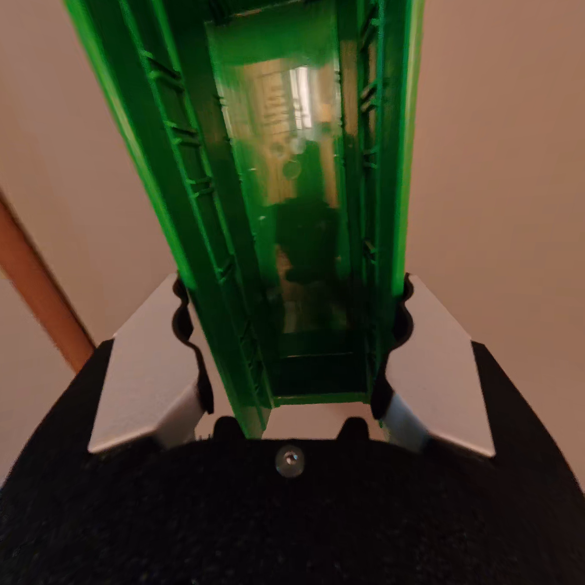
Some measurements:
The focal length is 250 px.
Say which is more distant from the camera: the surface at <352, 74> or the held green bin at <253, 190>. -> held green bin at <253, 190>
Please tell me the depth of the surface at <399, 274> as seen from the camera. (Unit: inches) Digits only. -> 4.4
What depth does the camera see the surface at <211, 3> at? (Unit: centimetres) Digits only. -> 12.4
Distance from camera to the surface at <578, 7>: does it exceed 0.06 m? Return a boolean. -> true
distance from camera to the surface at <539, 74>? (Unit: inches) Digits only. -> 5.9
